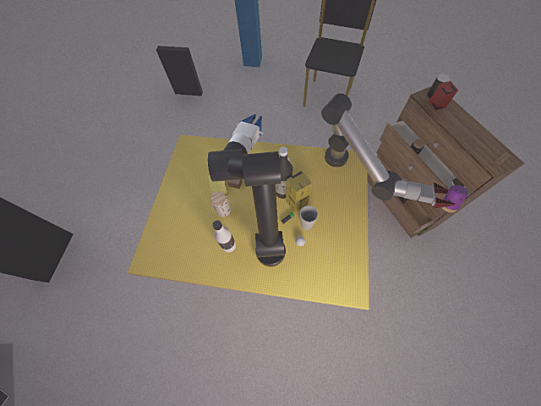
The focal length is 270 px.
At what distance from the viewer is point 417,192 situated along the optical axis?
1.034 meters

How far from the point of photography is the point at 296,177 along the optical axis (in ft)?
3.417

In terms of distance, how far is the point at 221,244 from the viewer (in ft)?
3.359

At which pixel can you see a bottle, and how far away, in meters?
(224,237), 0.972 meters

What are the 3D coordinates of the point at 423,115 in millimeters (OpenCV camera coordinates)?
(875, -499, 1537)

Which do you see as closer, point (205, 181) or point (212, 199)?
point (212, 199)

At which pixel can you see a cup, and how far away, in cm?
(308, 216), 113.1 cm

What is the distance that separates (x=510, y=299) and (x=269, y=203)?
2043mm

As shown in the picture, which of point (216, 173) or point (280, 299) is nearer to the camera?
point (216, 173)

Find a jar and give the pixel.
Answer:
(455,197)

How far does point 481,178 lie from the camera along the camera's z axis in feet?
4.494

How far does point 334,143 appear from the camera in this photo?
1.153 meters

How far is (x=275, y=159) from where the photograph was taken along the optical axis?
71.4cm

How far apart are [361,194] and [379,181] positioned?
0.477 feet

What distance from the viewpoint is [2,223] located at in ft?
5.377

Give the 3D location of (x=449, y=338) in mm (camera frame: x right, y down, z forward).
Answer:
(1156, 877, 1742)

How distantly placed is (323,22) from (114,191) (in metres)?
2.329

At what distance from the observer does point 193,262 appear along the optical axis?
3.589ft

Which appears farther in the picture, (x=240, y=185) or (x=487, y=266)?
(x=487, y=266)

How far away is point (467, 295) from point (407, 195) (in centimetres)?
132.6
